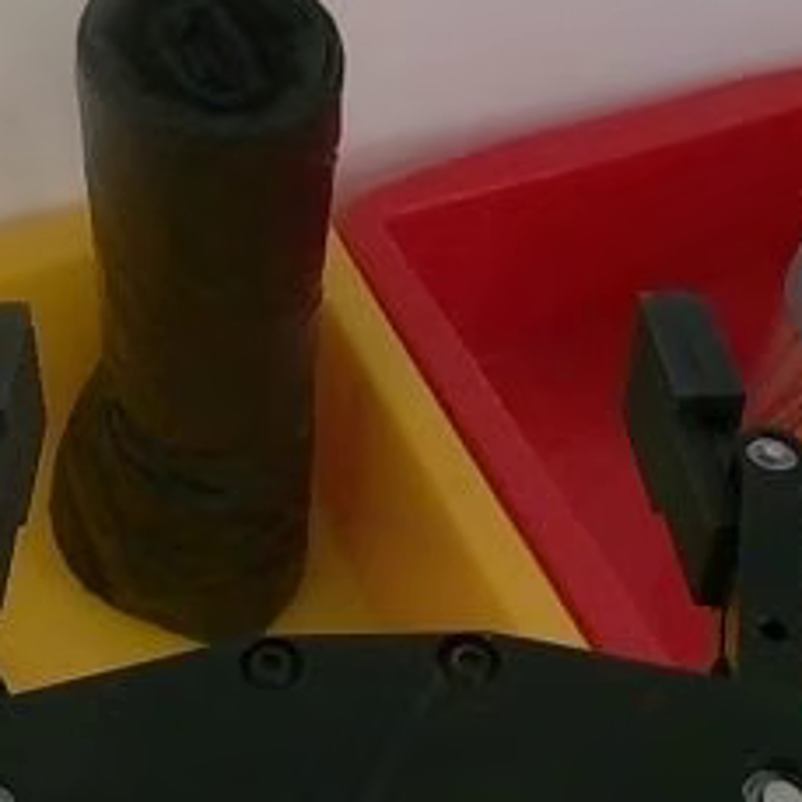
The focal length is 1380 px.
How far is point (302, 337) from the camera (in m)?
0.26
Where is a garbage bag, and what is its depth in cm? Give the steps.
Pixel: (197, 292)
Edges: (101, 287), (321, 301)
Size in the image = sqrt((321 - 101)^2 + (301 - 287)^2) = 220 px
Physical size ≈ 3.9 cm
Distance = focal length * physical size / size in the image = 1380 * 3.9 / 220 = 24.5 cm
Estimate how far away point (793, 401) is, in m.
0.33
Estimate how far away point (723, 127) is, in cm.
36.6
